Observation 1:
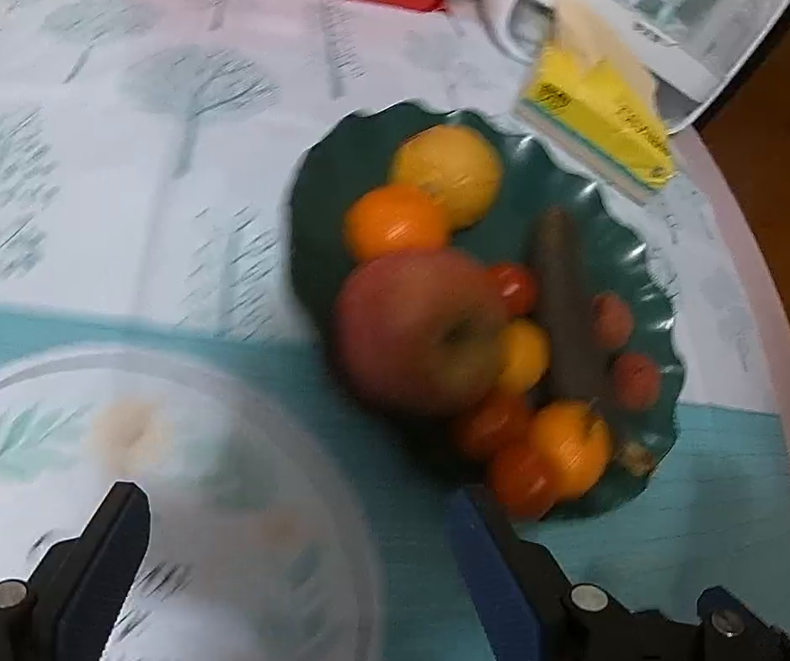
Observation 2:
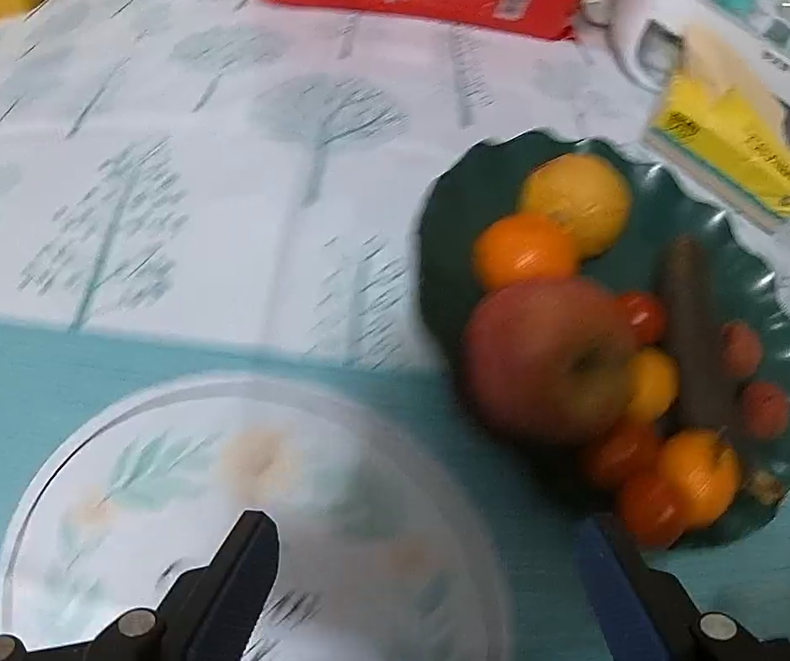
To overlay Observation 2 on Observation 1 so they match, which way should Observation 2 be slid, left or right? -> left
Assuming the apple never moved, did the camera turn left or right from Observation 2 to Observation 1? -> right
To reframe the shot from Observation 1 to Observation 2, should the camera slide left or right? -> left
